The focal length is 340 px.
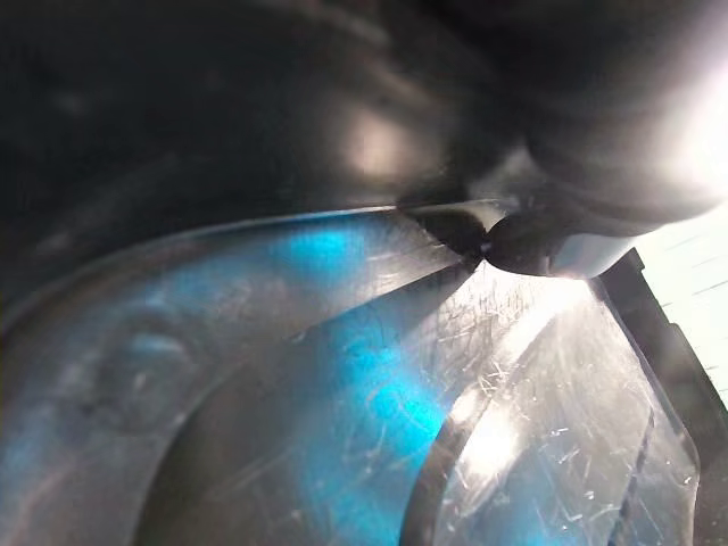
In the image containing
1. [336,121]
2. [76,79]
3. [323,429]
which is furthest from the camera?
[323,429]

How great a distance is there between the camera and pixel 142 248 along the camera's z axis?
3.05 inches

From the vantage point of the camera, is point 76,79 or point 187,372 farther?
point 187,372

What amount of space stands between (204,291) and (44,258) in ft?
0.10

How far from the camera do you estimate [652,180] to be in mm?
67

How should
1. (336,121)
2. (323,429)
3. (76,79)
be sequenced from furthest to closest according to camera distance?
(323,429)
(336,121)
(76,79)

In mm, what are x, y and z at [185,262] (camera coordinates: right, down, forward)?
(-46, -5, 83)

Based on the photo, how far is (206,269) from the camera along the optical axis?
8.6cm

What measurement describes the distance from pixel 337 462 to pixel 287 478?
14 mm

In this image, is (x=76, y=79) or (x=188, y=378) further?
(x=188, y=378)

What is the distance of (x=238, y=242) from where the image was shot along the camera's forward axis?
9.0 centimetres

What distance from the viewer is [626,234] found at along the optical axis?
8.4 cm

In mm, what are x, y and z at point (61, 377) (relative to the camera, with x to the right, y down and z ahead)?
(-61, 18, 66)

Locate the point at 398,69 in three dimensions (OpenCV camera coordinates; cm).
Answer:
(0.4, -3.7, 5.9)

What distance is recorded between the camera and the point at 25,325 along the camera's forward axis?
6.4cm

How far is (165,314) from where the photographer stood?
79 mm

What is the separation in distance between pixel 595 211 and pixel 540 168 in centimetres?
1.7

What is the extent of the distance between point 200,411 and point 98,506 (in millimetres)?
22

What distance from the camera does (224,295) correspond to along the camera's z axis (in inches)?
3.42

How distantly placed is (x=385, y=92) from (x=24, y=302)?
3.06 inches

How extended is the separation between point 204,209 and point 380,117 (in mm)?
44

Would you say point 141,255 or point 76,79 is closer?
point 76,79

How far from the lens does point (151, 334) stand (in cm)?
7.6
